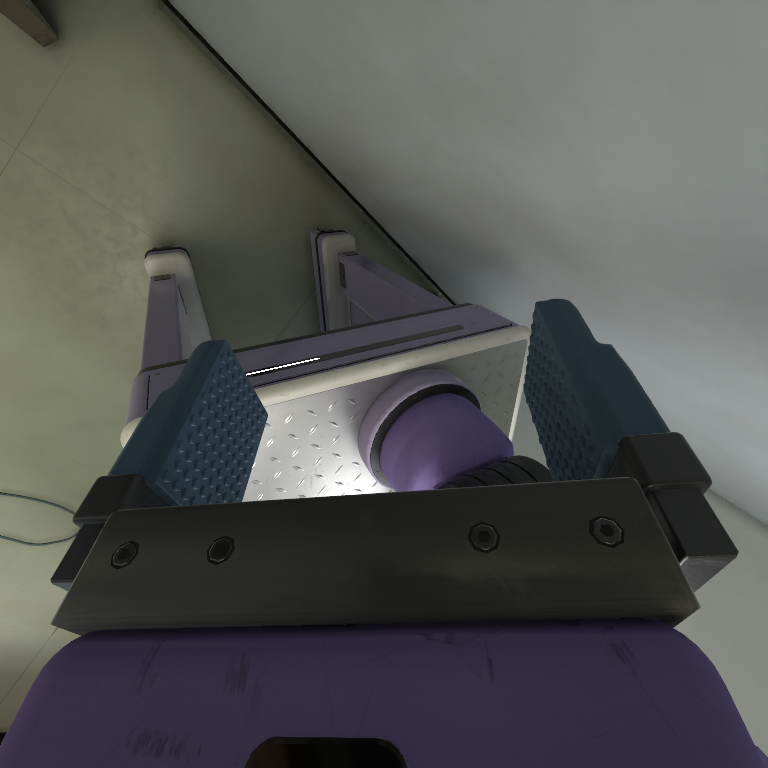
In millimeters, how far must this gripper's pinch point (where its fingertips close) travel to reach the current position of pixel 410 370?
402

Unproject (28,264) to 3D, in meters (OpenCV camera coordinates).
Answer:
(-0.944, -0.317, 1.031)

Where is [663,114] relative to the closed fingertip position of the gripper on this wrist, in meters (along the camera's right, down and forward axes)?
(0.207, -0.193, 0.156)

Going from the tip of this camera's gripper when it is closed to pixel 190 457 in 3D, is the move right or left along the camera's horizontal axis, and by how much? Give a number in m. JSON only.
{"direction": "left", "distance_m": 0.049}

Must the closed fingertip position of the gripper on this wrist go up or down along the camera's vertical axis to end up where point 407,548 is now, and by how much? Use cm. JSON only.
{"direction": "down", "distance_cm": 3.2}

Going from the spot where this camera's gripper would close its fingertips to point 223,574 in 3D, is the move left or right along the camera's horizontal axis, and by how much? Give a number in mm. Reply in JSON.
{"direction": "left", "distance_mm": 25}

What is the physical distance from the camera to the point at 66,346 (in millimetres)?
1156

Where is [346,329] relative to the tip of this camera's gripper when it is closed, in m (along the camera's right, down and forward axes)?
(-0.059, -0.080, 0.485)

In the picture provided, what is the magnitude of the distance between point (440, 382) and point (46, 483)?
1.504m

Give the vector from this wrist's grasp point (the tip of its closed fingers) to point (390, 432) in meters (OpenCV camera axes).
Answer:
(0.009, 0.069, 0.369)

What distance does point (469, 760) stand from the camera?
4.2 cm

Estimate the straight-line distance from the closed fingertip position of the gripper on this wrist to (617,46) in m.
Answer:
0.311

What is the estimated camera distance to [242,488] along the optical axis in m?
0.125

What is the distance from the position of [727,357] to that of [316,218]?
3.796ft

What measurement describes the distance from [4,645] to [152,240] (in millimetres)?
1737

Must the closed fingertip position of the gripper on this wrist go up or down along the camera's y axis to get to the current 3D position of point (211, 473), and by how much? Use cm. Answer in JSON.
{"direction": "down", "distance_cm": 3.1}

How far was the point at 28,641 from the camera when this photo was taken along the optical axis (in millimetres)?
1587

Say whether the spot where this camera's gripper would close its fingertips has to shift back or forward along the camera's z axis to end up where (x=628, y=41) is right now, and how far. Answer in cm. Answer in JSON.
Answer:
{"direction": "forward", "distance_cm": 12.9}

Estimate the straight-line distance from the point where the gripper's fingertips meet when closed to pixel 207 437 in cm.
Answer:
5.8

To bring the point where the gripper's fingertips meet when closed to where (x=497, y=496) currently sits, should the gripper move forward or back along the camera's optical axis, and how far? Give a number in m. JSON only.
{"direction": "back", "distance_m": 0.067}
